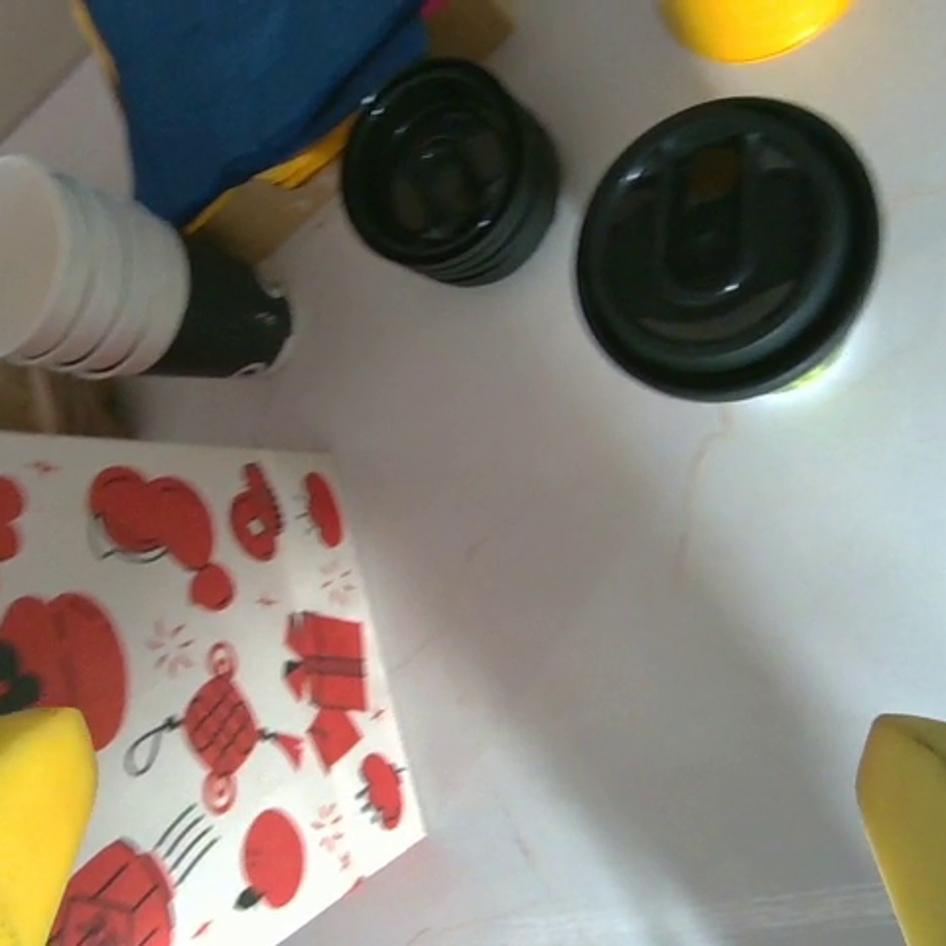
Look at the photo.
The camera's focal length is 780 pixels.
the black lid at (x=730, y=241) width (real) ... 8cm.
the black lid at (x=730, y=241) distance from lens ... 22cm.
